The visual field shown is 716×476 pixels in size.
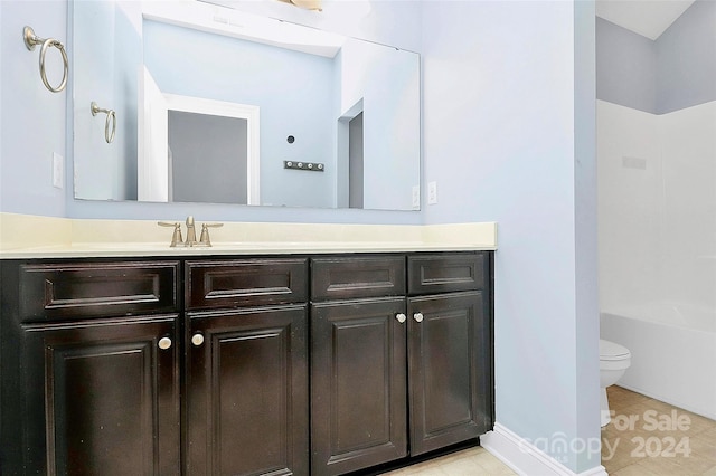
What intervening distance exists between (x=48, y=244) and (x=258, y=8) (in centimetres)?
141

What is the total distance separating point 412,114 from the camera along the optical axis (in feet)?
7.06

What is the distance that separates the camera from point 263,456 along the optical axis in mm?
1204

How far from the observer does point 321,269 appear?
1303 millimetres

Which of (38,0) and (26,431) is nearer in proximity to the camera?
(26,431)

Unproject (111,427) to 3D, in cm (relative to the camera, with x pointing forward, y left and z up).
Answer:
(103, 69, -53)

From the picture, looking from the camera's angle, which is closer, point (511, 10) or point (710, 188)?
point (511, 10)

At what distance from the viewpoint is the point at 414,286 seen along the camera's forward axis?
1463 millimetres

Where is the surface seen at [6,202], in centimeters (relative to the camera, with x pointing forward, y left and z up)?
(101, 97, 10)

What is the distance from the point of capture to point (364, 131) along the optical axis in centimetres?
206

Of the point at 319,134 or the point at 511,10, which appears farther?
the point at 319,134

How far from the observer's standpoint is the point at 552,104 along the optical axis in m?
1.36

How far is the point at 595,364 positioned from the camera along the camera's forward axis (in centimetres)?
133

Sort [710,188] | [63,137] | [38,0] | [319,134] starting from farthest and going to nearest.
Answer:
[710,188], [319,134], [63,137], [38,0]

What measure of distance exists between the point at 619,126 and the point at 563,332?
6.56 ft

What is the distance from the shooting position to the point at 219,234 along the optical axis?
5.55ft

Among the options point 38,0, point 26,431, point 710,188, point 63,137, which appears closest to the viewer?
point 26,431

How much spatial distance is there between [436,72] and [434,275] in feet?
3.92

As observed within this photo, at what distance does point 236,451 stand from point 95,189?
1204 millimetres

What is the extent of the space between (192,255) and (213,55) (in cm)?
113

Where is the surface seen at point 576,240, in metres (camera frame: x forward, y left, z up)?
(1.29, -0.77, -0.01)

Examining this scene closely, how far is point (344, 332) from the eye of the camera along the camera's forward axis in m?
1.33

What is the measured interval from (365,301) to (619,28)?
283 cm
